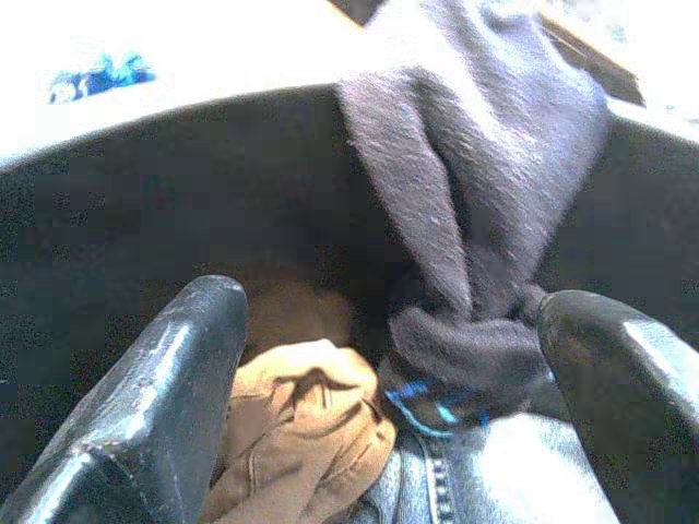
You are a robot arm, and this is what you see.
Of the tan garment at (306, 426) and the dark grey garment at (469, 164), the one in front from the camera's view is the dark grey garment.
Of the spot at pixel (496, 188) and the spot at pixel (627, 310), the one in front from the camera's view is the spot at pixel (627, 310).
Of the spot at pixel (268, 392) and the spot at pixel (528, 190), the one in front from the camera's view is the spot at pixel (528, 190).
